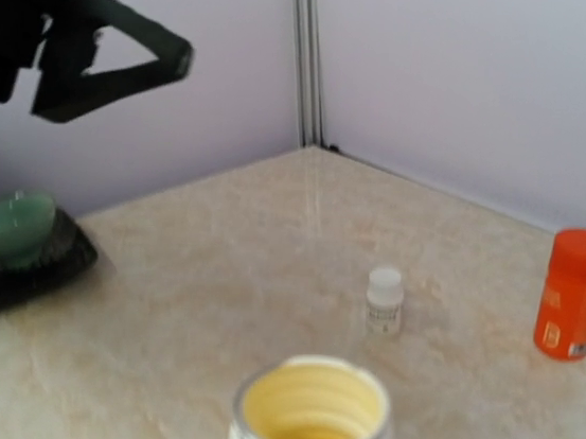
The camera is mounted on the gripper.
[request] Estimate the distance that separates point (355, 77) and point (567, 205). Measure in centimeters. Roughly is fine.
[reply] 42 centimeters
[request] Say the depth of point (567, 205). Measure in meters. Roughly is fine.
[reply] 0.65 meters
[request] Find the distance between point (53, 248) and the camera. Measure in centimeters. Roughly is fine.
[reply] 64 centimeters
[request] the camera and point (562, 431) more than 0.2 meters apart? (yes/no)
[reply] Yes
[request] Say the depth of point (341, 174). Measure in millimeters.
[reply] 848 millimeters
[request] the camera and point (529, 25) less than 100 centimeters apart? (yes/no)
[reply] Yes
